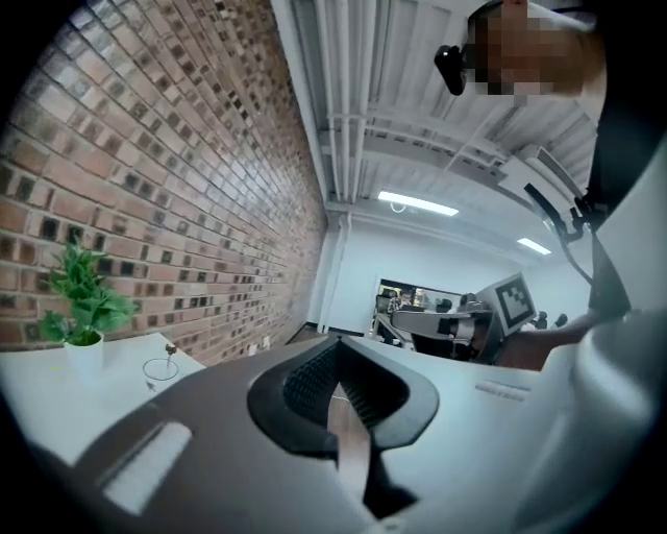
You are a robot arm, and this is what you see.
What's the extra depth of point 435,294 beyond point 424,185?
3.4 ft

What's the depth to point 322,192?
7.8 ft

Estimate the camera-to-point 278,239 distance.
4.3 ft

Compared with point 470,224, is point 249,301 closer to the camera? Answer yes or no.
yes

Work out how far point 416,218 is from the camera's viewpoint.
9.3 ft

